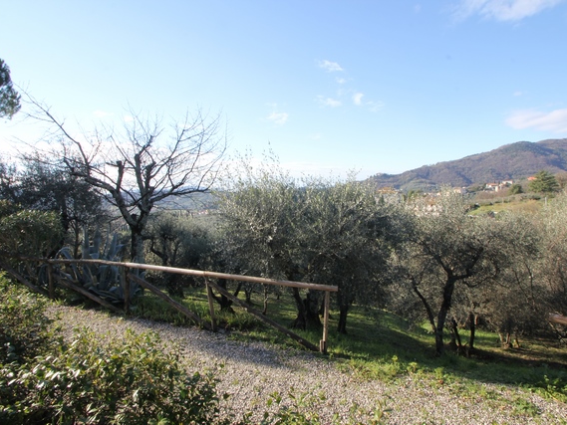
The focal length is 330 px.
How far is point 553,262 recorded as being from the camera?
37.5ft

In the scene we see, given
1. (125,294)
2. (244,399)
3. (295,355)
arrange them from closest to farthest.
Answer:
1. (244,399)
2. (295,355)
3. (125,294)

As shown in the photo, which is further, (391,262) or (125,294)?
(391,262)

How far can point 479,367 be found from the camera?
8911 mm

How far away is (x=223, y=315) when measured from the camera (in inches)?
282

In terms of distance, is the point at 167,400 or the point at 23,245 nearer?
the point at 167,400

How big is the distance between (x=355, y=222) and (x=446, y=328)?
35.7ft

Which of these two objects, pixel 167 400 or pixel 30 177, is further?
pixel 30 177

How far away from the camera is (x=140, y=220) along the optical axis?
1166 cm

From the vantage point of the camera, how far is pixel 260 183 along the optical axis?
9.37 meters

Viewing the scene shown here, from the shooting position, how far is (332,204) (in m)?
8.81

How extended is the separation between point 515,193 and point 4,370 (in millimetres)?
62853

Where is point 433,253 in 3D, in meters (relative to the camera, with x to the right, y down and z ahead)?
(4.60, 1.25, 10.08)

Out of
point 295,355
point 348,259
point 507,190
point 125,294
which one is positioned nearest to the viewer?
point 295,355

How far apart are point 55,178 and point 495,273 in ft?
54.8

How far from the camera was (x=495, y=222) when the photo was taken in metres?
10.4

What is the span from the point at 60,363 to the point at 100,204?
46.3 feet

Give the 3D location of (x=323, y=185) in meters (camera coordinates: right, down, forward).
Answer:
(1.21, -0.81, 10.01)

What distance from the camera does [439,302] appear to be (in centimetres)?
1282

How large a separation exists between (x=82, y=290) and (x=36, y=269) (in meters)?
2.48

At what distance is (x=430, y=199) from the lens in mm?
11507

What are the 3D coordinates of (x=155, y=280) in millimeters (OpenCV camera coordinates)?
(-5981, 3182, 15679)

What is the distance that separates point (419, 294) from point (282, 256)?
17.5 feet
